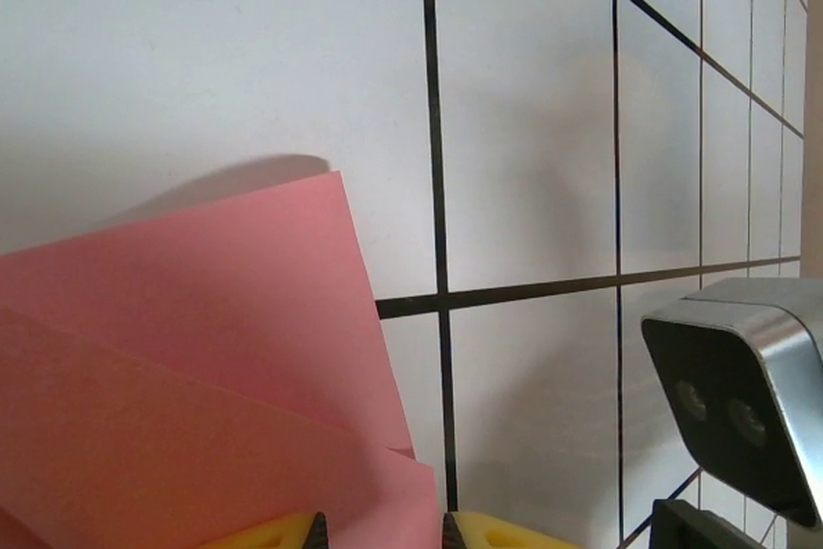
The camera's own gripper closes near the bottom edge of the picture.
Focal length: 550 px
Please give the horizontal and the vertical move that line up the jaws with the pink paper at (x=128, y=463). Left: 0.035 m, then up: 0.025 m.
